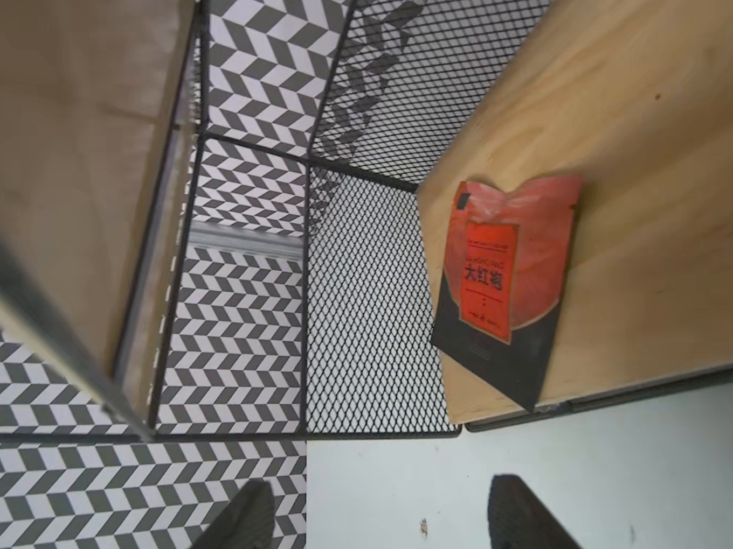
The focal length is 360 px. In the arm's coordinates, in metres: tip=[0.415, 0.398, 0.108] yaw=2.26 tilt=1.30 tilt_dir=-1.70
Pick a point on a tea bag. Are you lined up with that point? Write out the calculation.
Tea bag: pixel (508, 281)
Spot straight below the gripper: (612, 465)
Error right in the picture ≈ -0.028 m
Error up in the picture ≈ 0.072 m
Picture right, in the arm's axes = (cos(yaw), sin(yaw)) = (cos(2.26), sin(2.26)) = (-0.636, 0.772)
Picture up, in the arm's axes = (-sin(yaw), cos(yaw)) = (-0.772, -0.636)
Move = error right × picture right + error up × picture up = -0.028 × (-0.636, 0.772) + 0.072 × (-0.772, -0.636) = (-0.038, -0.067) m
Goal = tip + move = (0.415, 0.398) + (-0.038, -0.067) = (0.377, 0.331) m
Distance to move = √((-0.038)² + (-0.067)²) = 0.077 m
Lined up (within 0.02 m)? 0.077 ≥ 0.02, so no
